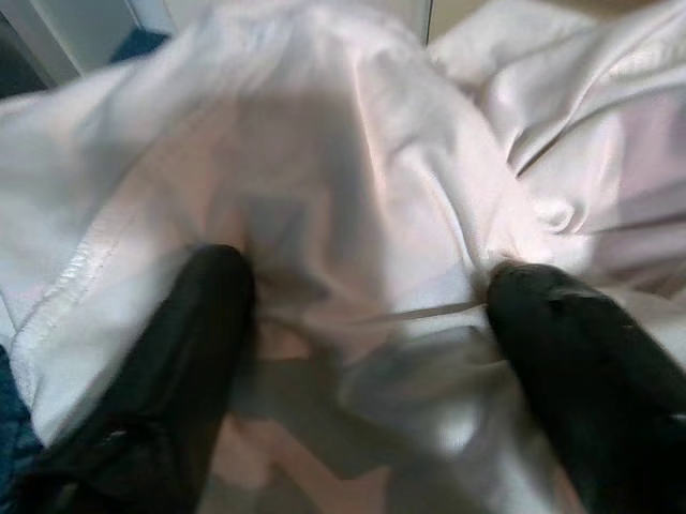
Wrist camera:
How far would I have to move to get from the white garment at pixel 354,192 to pixel 267,105 in a straight line, in centimeters? Answer in a sentence. -> That's roughly 3.8 centimetres.
How far would I have to move to get from pixel 310,423 to pixel 57,310 in a straight line, in centimeters? Answer in a sentence. -> That's roughly 5.7 centimetres.
How far would I have to move to get from pixel 401,297 to pixel 157,319 in a straight line, in centimeters? Answer in a sentence. -> That's roughly 4.6 centimetres.
How far would I have to move to get from pixel 404,223 to pixel 160,208 in a straight line, in centimeters? Answer in a sentence. -> That's roughly 5.6 centimetres.
Pixel 160,208 is how far from the camera, in centimeters? Tell me briefly. -> Roughly 10.0 centimetres.
How far is the white garment at pixel 354,192 from where the picture was taken, in centimeters? Tell me briefly. -> About 9.5 centimetres from the camera.
